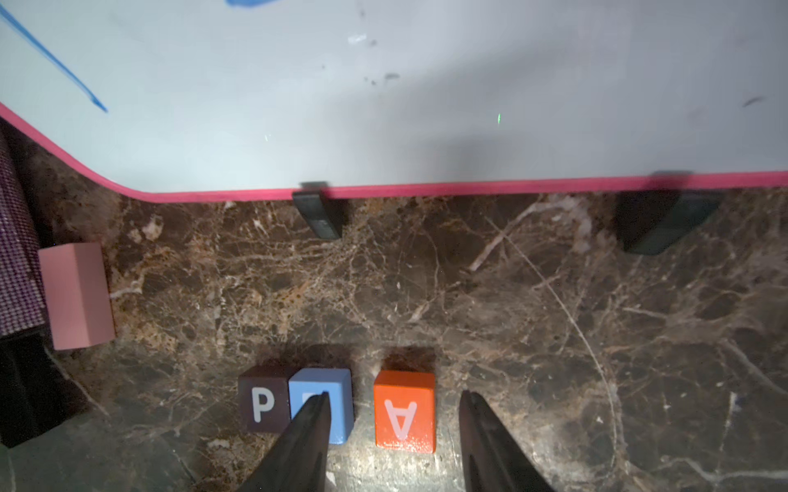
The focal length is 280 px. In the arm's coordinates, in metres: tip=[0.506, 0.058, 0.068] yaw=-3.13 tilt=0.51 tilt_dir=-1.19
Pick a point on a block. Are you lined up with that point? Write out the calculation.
Block: at (403, 390)
Spot straight below the gripper: (411, 356)
Offset right in the picture: about -0.002 m
Offset up in the picture: about -0.010 m
Picture right, in the arm's axes = (cos(yaw), sin(yaw)) = (cos(-3.13), sin(-3.13)) = (-1.000, -0.012)
Picture up, in the arm's axes = (-sin(yaw), cos(yaw)) = (0.012, -1.000)
Move = offset right * picture right + offset up * picture up = -0.002 * (-1.000, -0.012) + (-0.010) * (0.012, -1.000) = (0.002, 0.010) m
Goal = tip + move = (0.506, 0.058) + (0.002, 0.010) = (0.508, 0.068) m
Distance to move = sqrt(0.002^2 + 0.010^2) = 0.010 m
Lined up (within 0.02 m)? 0.010 < 0.02, so yes
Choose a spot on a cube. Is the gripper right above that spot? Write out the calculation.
Cube: at (264, 393)
Spot straight below the gripper: (411, 356)
Offset right in the picture: about -0.077 m
Offset up in the picture: about -0.019 m
Picture right, in the arm's axes = (cos(yaw), sin(yaw)) = (cos(-3.13), sin(-3.13)) = (-1.000, -0.012)
Picture up, in the arm's axes = (-sin(yaw), cos(yaw)) = (0.012, -1.000)
Move = offset right * picture right + offset up * picture up = -0.077 * (-1.000, -0.012) + (-0.019) * (0.012, -1.000) = (0.077, 0.020) m
Goal = tip + move = (0.506, 0.058) + (0.077, 0.020) = (0.583, 0.078) m
Distance to move = sqrt(0.077^2 + 0.020^2) = 0.080 m
Lined up (within 0.02 m)? 0.080 >= 0.02, so no
